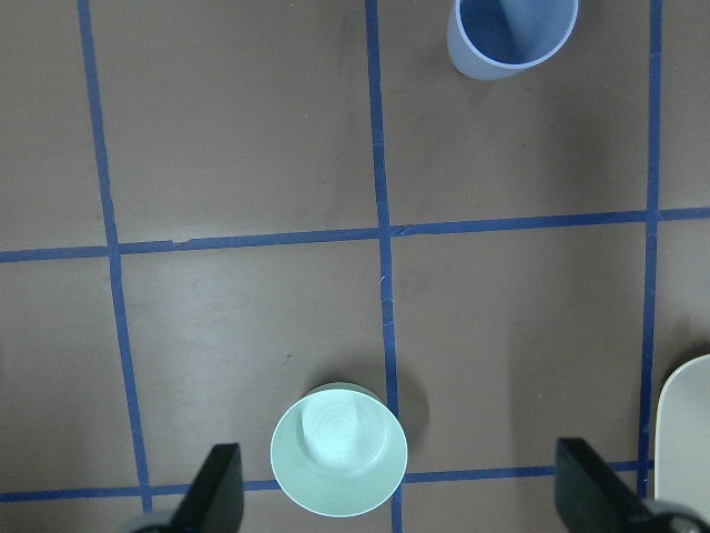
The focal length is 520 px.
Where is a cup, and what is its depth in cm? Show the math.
Position in the image: (338, 443)
Opposite edges: (298, 402), (379, 504)
Apparent size = √((379 - 298)² + (504 - 402)²) = 130 px
Real size ≈ 11.5 cm
Distance = focal length · real size / apparent size = 520 · 11.5 / 130 = 46.0 cm
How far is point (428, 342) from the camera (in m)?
0.47
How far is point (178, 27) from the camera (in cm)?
43.1
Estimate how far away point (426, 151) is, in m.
0.45
